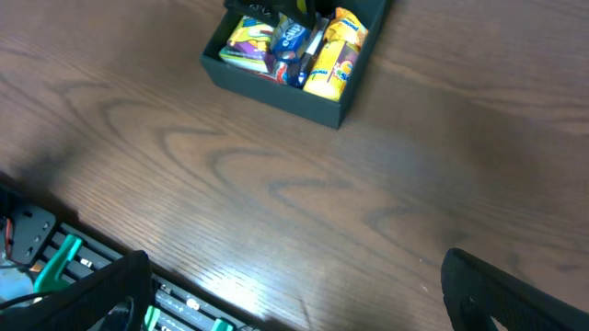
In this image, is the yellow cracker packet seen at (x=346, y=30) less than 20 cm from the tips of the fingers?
No.
